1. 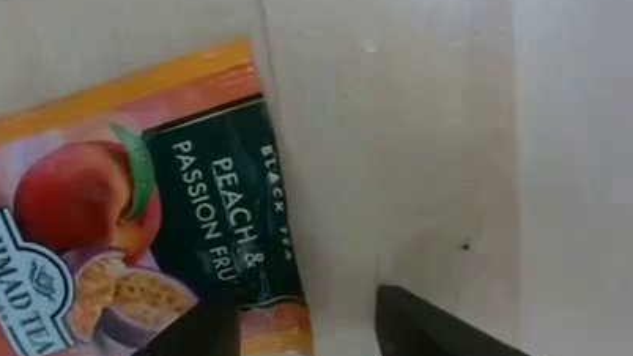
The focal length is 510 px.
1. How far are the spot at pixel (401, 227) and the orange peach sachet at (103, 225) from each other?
Around 2 in
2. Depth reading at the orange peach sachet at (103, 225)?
Around 4 in
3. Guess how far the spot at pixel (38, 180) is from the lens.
Around 4 in
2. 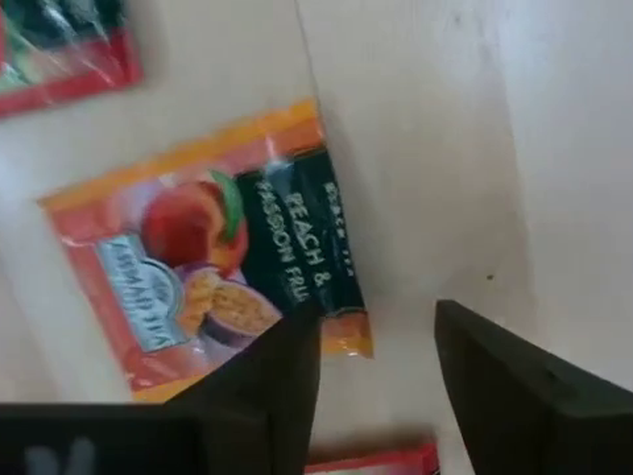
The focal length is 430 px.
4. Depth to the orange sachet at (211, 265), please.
Around 5 in
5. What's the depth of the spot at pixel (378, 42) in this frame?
Around 4 in
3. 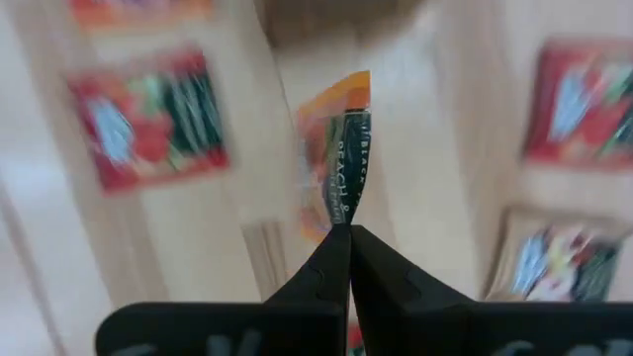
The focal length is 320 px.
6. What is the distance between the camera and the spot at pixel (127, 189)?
Around 7 in
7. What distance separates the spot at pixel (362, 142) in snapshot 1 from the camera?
Around 4 in
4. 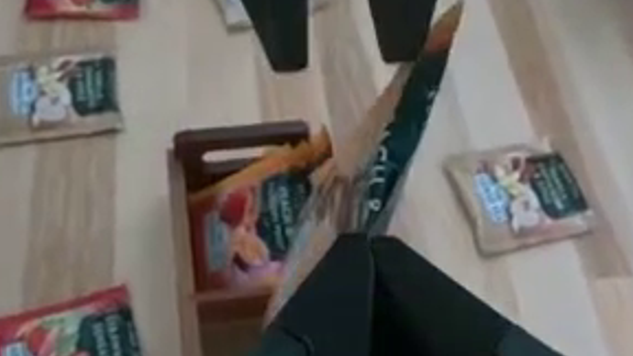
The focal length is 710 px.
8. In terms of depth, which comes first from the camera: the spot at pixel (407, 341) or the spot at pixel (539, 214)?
The spot at pixel (407, 341)
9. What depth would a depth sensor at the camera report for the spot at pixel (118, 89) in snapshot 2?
Around 4 in
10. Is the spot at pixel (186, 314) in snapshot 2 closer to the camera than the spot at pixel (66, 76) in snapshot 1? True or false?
False
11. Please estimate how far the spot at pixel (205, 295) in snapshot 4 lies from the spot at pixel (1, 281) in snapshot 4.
Around 5 in
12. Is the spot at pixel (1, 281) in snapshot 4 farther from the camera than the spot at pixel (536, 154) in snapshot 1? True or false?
True
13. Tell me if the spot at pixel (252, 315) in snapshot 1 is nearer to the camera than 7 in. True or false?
True
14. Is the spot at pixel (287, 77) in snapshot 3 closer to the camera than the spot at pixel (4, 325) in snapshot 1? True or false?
False
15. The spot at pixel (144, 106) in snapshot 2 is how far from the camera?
Around 4 in
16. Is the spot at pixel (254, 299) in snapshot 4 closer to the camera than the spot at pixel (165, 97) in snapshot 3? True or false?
False
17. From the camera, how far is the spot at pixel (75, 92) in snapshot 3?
Around 7 in
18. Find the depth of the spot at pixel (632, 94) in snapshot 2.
Around 4 in
